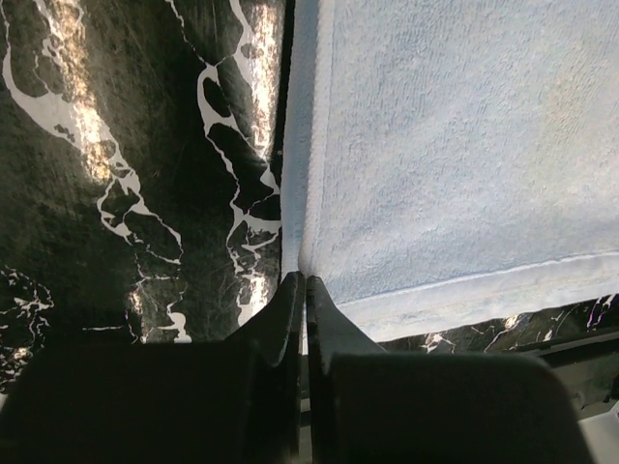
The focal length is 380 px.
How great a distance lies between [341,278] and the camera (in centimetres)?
18.7

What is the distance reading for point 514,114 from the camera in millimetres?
168

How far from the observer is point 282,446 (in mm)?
71

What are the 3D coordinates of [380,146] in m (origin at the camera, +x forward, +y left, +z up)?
(0.157, -0.029, 0.037)

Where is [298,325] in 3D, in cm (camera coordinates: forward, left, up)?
(9.1, 0.3, -2.2)

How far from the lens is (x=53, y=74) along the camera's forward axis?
4.47 inches

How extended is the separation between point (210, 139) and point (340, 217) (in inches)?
2.55

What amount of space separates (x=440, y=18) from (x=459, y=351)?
0.220 meters

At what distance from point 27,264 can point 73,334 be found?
4.1 centimetres

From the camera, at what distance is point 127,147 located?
0.131m

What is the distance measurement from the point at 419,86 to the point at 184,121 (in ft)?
0.297

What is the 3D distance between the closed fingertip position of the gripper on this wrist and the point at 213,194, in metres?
0.051

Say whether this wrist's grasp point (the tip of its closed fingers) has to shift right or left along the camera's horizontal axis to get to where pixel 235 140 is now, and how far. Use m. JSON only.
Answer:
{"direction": "left", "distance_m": 0.026}

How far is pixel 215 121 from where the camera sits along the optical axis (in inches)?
5.31

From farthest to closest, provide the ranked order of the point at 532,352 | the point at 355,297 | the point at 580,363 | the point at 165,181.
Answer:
the point at 580,363 → the point at 532,352 → the point at 355,297 → the point at 165,181

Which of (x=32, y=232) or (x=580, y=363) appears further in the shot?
(x=580, y=363)

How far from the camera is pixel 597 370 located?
0.365m

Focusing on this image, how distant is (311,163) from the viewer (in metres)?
0.153

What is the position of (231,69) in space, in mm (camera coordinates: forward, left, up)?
(127, 27, 56)

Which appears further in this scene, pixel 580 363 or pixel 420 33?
pixel 580 363

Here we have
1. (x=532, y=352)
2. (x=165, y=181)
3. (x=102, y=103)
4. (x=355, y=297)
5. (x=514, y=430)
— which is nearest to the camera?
(x=514, y=430)

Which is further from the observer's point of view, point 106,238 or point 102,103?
point 106,238

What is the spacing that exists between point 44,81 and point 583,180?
9.74 inches

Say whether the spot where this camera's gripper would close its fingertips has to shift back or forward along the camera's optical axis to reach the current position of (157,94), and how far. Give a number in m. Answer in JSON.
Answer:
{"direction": "back", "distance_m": 0.024}

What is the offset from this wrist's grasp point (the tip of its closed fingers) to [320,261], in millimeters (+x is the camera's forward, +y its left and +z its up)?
(30, -6, 7)

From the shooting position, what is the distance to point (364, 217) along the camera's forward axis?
17.2cm

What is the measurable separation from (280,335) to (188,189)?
0.085m
